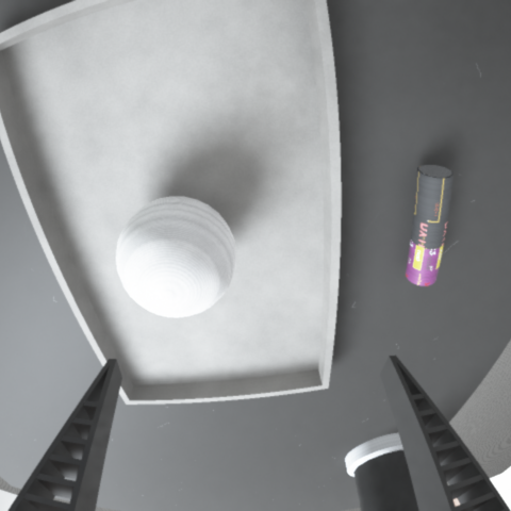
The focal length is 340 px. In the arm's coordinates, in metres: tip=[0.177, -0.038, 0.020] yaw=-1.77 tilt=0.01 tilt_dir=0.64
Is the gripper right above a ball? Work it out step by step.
Ball: at (176, 257)
Going straight down, the gripper lands at: (243, 230)
Error right in the image ≈ -0.030 m
Error up in the image ≈ 0.016 m (as if seen from straight overhead; perspective puts the point's pixel below the landing spot)
Image right, in the arm's axes = (cos(yaw), sin(yaw)) = (cos(-1.77), sin(-1.77)) = (-0.198, -0.980)
Image up, in the arm's axes = (-sin(yaw), cos(yaw)) = (0.980, -0.198)
Move = error right × image right + error up × image up = -0.030 × (-0.198, -0.980) + 0.016 × (0.980, -0.198) = (0.022, 0.026) m
New position = tip + move = (0.177, -0.038) + (0.022, 0.026) = (0.199, -0.012) m
Distance to move = √(0.022² + 0.026²) = 0.034 m
Lined up (within 0.02 m)? 0.034 ≥ 0.02, so no
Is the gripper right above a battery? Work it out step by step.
Battery: at (429, 223)
Going straight down, the gripper lands at: (243, 230)
Error right in the image ≈ 0.102 m
Error up in the image ≈ 0.016 m
Image right, in the arm's axes = (cos(yaw), sin(yaw)) = (cos(-1.77), sin(-1.77)) = (-0.198, -0.980)
Image up, in the arm's axes = (-sin(yaw), cos(yaw)) = (0.980, -0.198)
Move = error right × image right + error up × image up = 0.102 × (-0.198, -0.980) + 0.016 × (0.980, -0.198) = (-0.005, -0.103) m
New position = tip + move = (0.177, -0.038) + (-0.005, -0.103) = (0.172, -0.141) m
Distance to move = √((-0.005)² + (-0.103)²) = 0.103 m
Lined up (within 0.02 m)? 0.103 ≥ 0.02, so no
